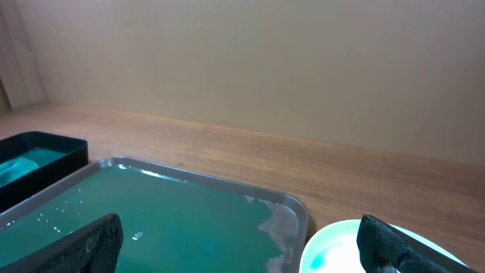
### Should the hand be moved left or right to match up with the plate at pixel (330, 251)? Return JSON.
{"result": "right"}

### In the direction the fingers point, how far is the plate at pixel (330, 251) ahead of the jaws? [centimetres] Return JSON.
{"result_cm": 13.9}

